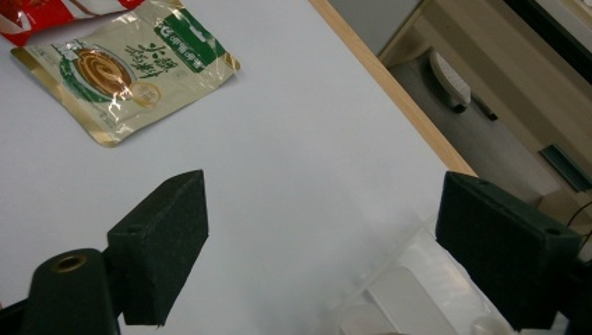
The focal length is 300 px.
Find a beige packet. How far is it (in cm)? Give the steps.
Pixel: (126, 63)
Edges: (59, 99), (198, 22)
Size in pixels = sqrt((198 - 59)^2 + (99 - 22)^2) = 159 px
Real size: about 17.2 cm
Distance from the camera = focal length * real size / size in pixels = 300 * 17.2 / 159 = 32.5 cm
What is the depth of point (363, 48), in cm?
57.4
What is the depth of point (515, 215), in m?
0.071
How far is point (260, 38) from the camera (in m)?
0.431
